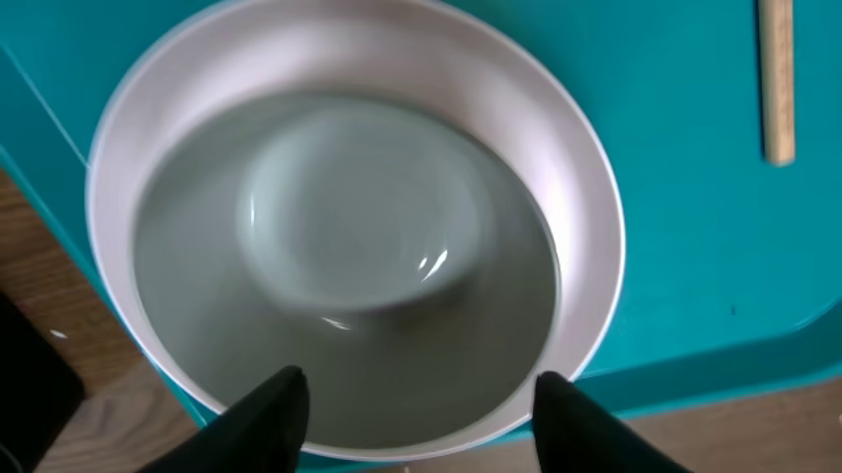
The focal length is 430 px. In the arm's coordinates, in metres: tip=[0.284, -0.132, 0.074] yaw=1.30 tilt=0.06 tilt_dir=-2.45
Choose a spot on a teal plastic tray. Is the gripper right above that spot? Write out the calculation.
Teal plastic tray: at (726, 330)
Going straight down, the gripper lands at: (429, 243)
Error right in the picture ~ 0.126 m
Error up in the picture ~ -0.039 m
Picture right, in the arm's axes = (cos(yaw), sin(yaw)) = (cos(1.30), sin(1.30)) = (0.267, 0.964)
Picture up, in the arm's axes = (-sin(yaw), cos(yaw)) = (-0.964, 0.267)
Move = error right * picture right + error up * picture up = 0.126 * (0.267, 0.964) + (-0.039) * (-0.964, 0.267) = (0.071, 0.111) m
Goal = tip + move = (0.284, -0.132) + (0.071, 0.111) = (0.355, -0.021) m
Distance to move = sqrt(0.071**2 + 0.111**2) = 0.132 m
Lined up (within 0.02 m)? 0.132 >= 0.02, so no
